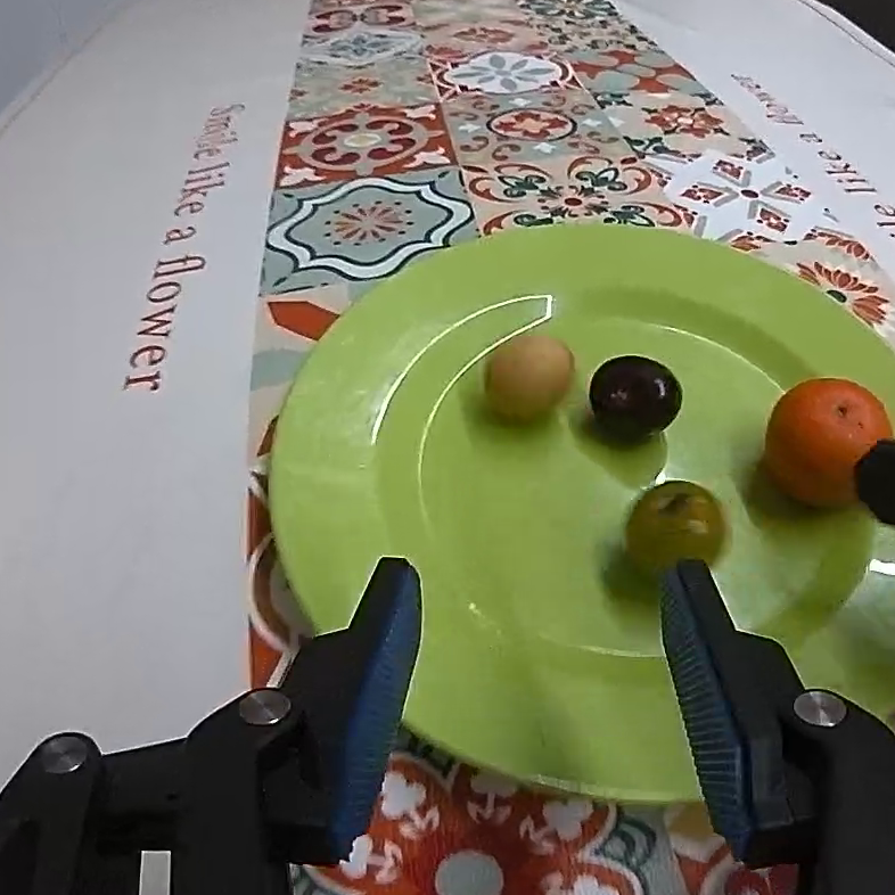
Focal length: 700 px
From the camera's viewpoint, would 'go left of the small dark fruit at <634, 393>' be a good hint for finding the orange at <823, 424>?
no

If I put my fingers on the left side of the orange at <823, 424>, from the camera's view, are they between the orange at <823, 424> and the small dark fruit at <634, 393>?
yes

